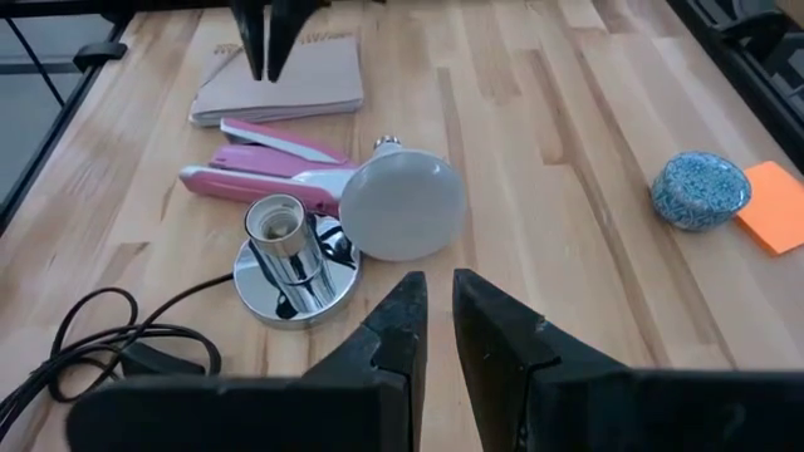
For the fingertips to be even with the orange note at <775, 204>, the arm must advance 225 millimetres.
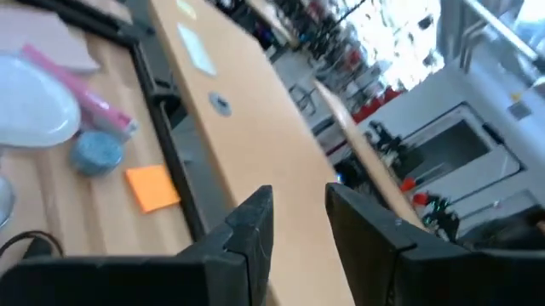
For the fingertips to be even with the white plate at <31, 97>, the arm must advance 222 millimetres.
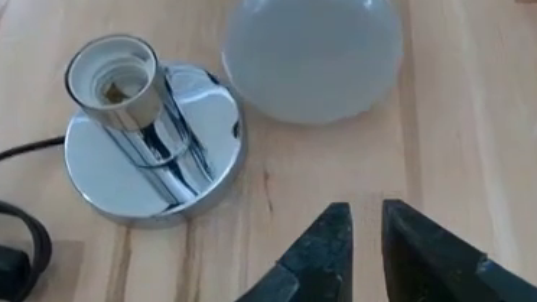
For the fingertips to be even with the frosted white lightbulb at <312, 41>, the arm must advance 144 millimetres.
